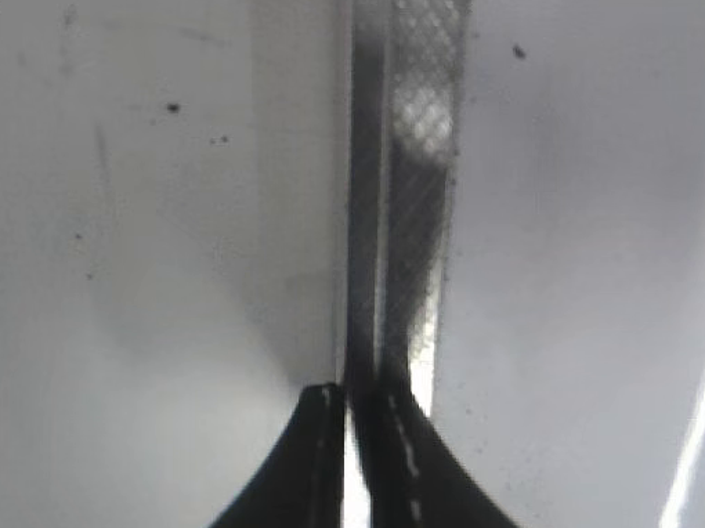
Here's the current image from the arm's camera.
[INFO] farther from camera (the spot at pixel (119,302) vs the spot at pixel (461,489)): The spot at pixel (119,302)
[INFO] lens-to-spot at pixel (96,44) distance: 10.0 cm
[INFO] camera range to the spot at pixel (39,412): 12.6 cm
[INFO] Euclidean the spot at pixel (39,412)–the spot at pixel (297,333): 5.1 cm
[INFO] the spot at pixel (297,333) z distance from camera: 12.2 cm
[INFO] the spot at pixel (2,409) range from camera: 12.5 cm
